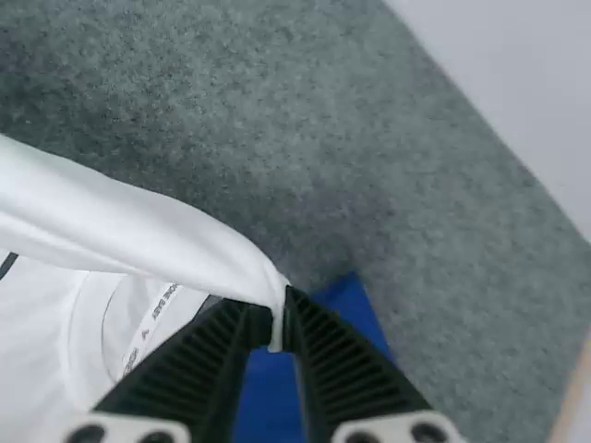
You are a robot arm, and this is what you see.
point column 322, row 337/point column 582, row 23 closer to camera: Point column 322, row 337.
point column 273, row 313 z-depth: 125mm.
point column 357, row 360 range from camera: 95mm.
